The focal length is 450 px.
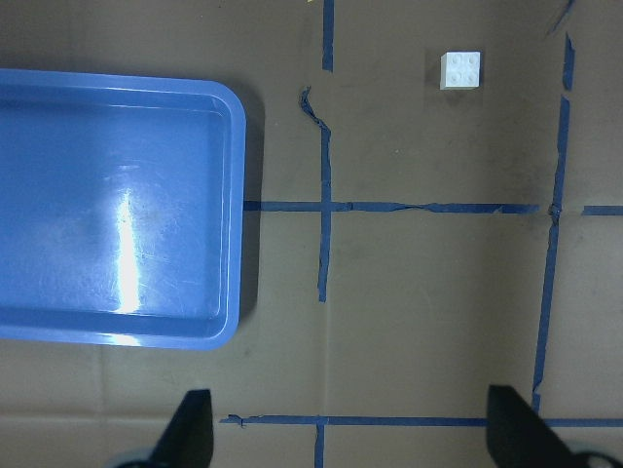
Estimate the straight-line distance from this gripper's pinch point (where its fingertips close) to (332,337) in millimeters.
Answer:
334

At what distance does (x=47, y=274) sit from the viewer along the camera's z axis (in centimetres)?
47.9

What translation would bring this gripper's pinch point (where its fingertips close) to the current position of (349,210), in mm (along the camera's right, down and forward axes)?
(26, -82, 306)

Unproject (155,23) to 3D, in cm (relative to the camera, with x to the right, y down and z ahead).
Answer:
(-15.4, -20.4, 44.0)

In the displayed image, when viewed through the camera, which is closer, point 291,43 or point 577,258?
point 291,43

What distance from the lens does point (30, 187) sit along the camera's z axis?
18.25 inches

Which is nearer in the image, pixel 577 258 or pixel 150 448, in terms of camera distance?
pixel 577 258

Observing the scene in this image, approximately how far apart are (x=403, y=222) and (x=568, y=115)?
19.5cm

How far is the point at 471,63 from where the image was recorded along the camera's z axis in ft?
1.393

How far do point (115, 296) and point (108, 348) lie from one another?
5.9 centimetres

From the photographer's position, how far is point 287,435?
50.7 centimetres

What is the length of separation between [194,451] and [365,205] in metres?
0.364

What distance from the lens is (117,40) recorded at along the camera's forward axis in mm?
442

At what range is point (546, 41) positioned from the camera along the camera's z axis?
0.441 meters

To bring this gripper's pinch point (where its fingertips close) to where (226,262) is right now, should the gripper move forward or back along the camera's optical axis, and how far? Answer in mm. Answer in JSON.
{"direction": "forward", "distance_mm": 293}

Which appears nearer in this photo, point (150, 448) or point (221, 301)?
point (221, 301)

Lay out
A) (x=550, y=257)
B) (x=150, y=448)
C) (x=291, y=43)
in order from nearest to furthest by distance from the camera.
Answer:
1. (x=291, y=43)
2. (x=550, y=257)
3. (x=150, y=448)

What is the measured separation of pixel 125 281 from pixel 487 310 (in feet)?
1.268

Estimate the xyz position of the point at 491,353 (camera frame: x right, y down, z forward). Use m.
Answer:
(0.193, 0.130, 0.492)

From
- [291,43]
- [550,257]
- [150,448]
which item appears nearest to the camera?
[291,43]

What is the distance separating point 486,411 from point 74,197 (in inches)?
19.62

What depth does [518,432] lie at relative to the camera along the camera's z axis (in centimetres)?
12.2

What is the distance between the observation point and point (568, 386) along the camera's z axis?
1.634 feet

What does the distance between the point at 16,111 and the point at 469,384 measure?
55.3cm

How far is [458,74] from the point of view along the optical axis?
42.6 cm

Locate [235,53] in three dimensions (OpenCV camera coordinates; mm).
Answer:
(-77, -177, 444)

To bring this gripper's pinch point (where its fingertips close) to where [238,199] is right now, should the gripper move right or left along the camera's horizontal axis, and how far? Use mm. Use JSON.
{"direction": "left", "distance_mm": 84}
